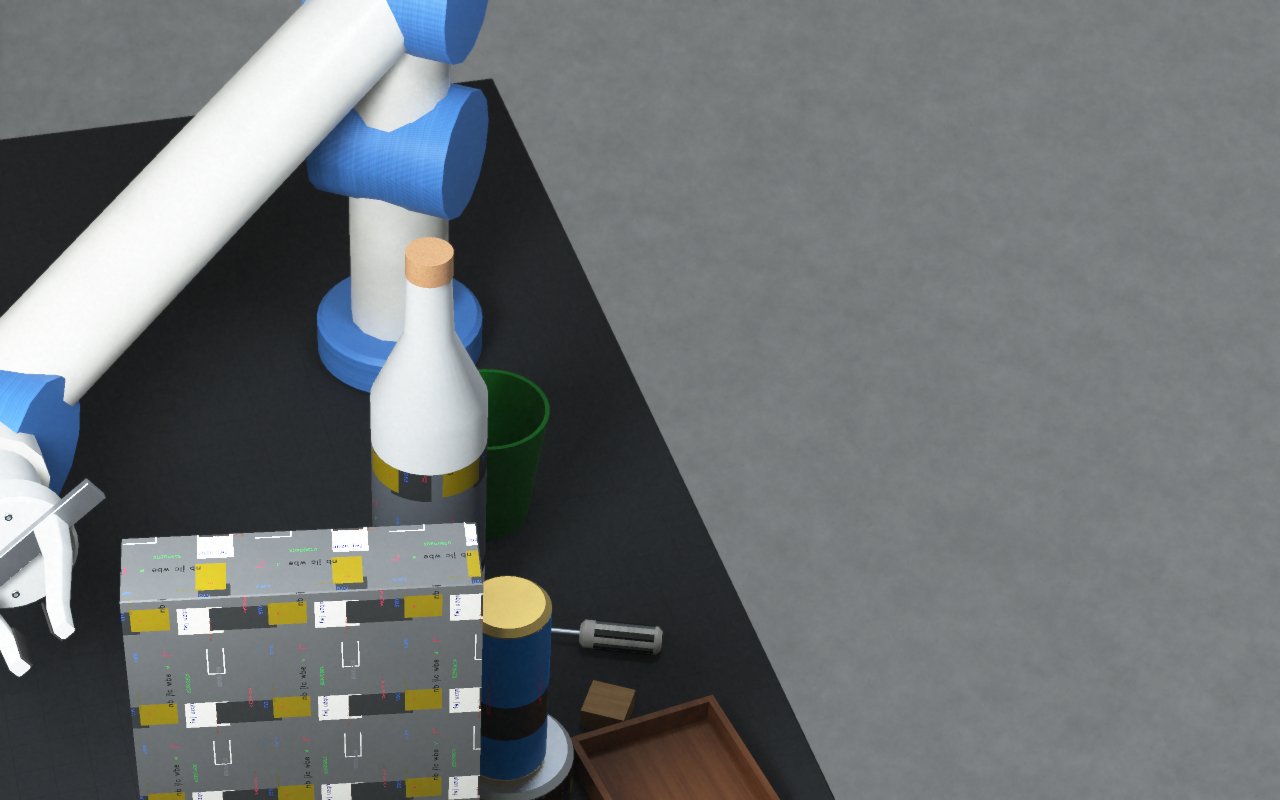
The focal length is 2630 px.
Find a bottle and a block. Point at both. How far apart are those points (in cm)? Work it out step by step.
Bottle: at (429, 409), depth ≈ 166.1 cm
Block: at (606, 705), depth ≈ 172.6 cm
Gap across the image ≈ 22.4 cm
Depth gap = 172.6 - 166.1 = 6.5 cm
Distance = √(gap across the image² + depth gap²) = √(22.4² + 6.5²) = 23.3 cm
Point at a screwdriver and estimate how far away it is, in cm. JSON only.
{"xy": [617, 636], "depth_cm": 177.2}
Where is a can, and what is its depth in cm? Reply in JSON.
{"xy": [514, 677], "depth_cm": 158.1}
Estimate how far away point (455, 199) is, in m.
1.893
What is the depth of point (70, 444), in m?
1.711
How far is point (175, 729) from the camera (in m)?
1.466
